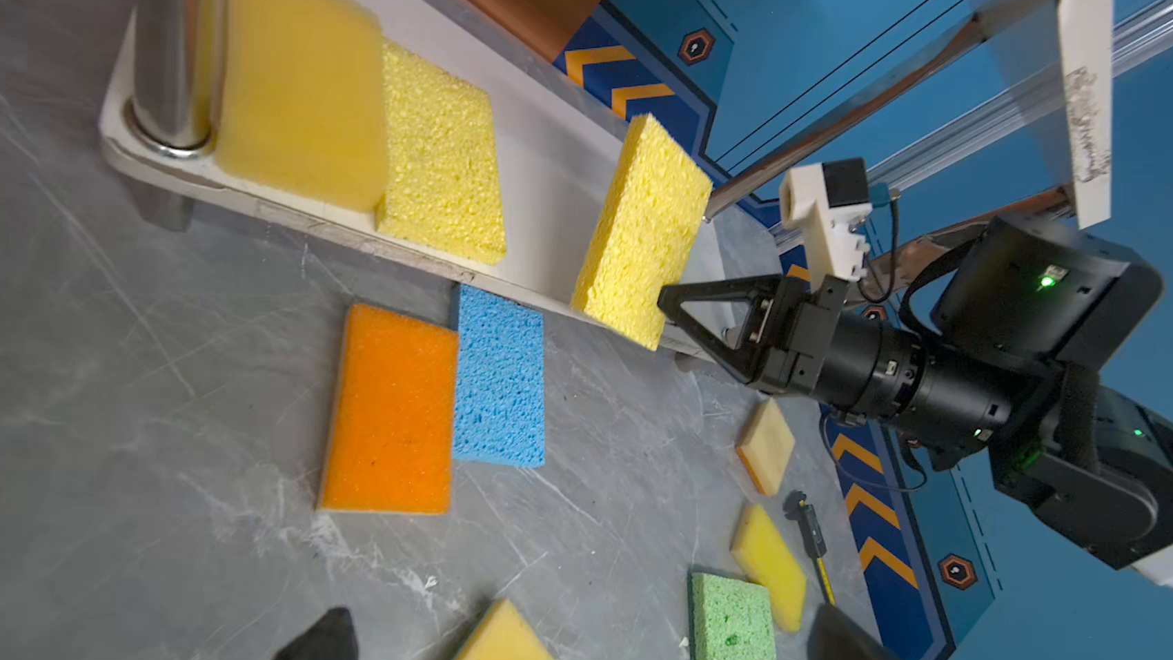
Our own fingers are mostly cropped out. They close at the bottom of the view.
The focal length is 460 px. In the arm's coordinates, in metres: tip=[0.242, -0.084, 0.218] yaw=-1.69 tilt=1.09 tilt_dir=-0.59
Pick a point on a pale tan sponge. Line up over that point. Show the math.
Pale tan sponge: at (300, 139)
Where the gripper would land: (304, 621)
Offset right in the picture ≈ -0.067 m
Offset up in the picture ≈ 0.188 m
Picture right, in the arm's axes = (cos(yaw), sin(yaw)) = (cos(-1.69), sin(-1.69)) = (-0.119, -0.993)
Picture up, in the arm's axes = (-sin(yaw), cos(yaw)) = (0.993, -0.119)
Move = offset right * picture right + offset up * picture up = -0.067 * (-0.119, -0.993) + 0.188 * (0.993, -0.119) = (0.195, 0.044) m
New position = tip + move = (0.242, -0.084) + (0.195, 0.044) = (0.437, -0.040) m
Length of the move = sqrt(0.195^2 + 0.044^2) = 0.200 m
Lined up already (within 0.02 m)? 0.200 >= 0.02, so no
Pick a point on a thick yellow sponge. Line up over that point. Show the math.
Thick yellow sponge: at (659, 193)
Where the gripper would land: (304, 621)
Offset right in the picture ≈ 0.116 m
Offset up in the picture ≈ 0.230 m
Picture right, in the arm's axes = (cos(yaw), sin(yaw)) = (cos(-1.69), sin(-1.69)) = (-0.119, -0.993)
Picture up, in the arm's axes = (-sin(yaw), cos(yaw)) = (0.993, -0.119)
Move = offset right * picture right + offset up * picture up = 0.116 * (-0.119, -0.993) + 0.230 * (0.993, -0.119) = (0.215, -0.143) m
New position = tip + move = (0.242, -0.084) + (0.215, -0.143) = (0.457, -0.227) m
Length of the move = sqrt(0.215^2 + (-0.143)^2) = 0.258 m
Lined up already (within 0.02 m)? 0.258 >= 0.02, so no
